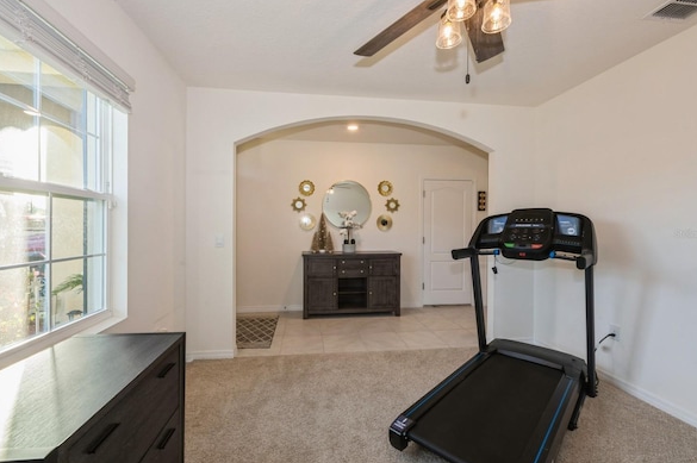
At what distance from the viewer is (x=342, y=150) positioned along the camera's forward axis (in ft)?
15.6

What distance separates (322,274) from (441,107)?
8.45ft

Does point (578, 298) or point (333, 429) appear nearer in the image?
point (333, 429)

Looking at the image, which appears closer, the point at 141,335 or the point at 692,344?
the point at 141,335

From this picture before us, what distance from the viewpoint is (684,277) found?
213 cm

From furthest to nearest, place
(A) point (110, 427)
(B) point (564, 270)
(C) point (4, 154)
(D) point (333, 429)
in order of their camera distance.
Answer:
(B) point (564, 270)
(D) point (333, 429)
(C) point (4, 154)
(A) point (110, 427)

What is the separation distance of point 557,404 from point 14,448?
2.37m

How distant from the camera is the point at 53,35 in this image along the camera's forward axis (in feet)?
4.19

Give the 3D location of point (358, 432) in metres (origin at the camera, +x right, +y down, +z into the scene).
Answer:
(0.06, 1.26, 1.87)

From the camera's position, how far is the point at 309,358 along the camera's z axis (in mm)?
2903

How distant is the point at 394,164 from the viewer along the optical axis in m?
4.90

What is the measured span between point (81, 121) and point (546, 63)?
332 centimetres

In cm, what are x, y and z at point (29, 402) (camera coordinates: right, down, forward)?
(-91, 49, 82)

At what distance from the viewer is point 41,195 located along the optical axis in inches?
54.6

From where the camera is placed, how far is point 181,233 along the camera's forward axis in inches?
108

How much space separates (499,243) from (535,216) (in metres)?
0.33

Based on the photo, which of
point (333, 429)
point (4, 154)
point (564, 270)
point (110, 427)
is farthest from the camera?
point (564, 270)

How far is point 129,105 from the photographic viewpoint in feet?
6.05

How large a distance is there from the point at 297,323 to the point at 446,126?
304 centimetres

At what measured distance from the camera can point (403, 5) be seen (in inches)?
71.8

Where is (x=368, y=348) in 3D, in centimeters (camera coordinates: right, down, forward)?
(21, 124, 320)

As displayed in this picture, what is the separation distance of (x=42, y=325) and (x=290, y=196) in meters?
3.47

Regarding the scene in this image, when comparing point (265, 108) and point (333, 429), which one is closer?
point (333, 429)
